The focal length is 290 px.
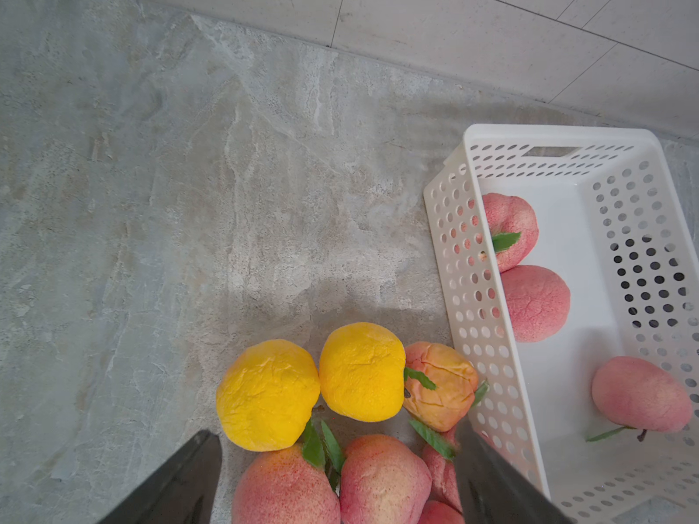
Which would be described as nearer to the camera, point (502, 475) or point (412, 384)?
point (502, 475)

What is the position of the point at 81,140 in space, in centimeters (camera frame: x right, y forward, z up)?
(-22.0, 23.6, 9.3)

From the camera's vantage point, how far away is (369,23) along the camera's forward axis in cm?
33.2

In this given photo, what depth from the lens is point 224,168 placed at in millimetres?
266

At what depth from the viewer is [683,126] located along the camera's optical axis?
0.488 meters

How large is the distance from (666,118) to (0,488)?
84.5cm

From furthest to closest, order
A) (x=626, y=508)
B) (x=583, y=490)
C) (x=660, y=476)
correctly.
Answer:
(x=660, y=476)
(x=583, y=490)
(x=626, y=508)

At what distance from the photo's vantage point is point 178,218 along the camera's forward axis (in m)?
0.246

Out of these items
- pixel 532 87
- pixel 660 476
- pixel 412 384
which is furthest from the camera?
pixel 532 87

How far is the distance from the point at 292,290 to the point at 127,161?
171 millimetres

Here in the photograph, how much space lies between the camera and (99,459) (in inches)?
7.73

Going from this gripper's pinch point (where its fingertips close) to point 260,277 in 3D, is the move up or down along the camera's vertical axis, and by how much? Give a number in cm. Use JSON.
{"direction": "up", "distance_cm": 4.0}

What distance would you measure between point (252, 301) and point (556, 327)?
0.266 m

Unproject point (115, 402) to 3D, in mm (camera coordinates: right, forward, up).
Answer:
(-172, 206, -96)

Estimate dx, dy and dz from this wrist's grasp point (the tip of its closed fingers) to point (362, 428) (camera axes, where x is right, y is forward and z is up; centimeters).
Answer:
(1.4, 16.1, -8.4)

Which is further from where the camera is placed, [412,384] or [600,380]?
[600,380]

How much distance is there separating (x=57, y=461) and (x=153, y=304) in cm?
11.2

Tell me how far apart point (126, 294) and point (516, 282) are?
12.90 inches

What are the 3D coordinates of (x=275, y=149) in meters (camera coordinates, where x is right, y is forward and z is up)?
(-0.073, 0.284, 0.101)

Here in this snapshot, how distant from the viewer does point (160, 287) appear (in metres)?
0.231

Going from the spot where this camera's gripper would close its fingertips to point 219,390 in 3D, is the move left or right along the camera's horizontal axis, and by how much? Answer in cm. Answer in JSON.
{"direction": "left", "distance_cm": 8.1}

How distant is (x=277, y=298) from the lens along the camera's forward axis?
0.840 ft

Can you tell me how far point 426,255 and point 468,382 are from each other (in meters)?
0.123

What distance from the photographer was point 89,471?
193 millimetres

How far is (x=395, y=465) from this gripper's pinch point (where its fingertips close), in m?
0.134

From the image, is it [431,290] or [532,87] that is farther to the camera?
[532,87]

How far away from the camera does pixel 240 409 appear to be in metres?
0.174
